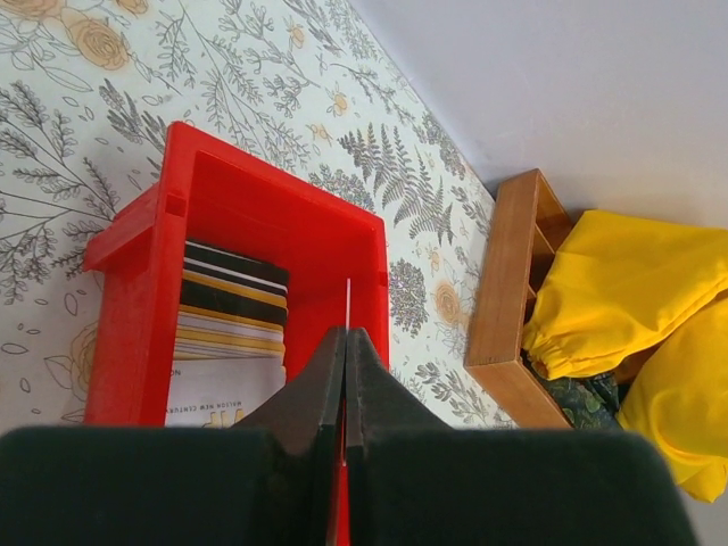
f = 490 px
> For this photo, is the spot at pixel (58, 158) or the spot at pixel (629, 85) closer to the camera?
spot at pixel (58, 158)
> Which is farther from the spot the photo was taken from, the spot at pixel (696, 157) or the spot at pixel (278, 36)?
spot at pixel (696, 157)
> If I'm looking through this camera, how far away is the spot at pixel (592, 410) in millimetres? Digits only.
453
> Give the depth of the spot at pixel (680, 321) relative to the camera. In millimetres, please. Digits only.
436
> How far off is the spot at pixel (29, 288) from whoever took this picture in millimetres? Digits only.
196
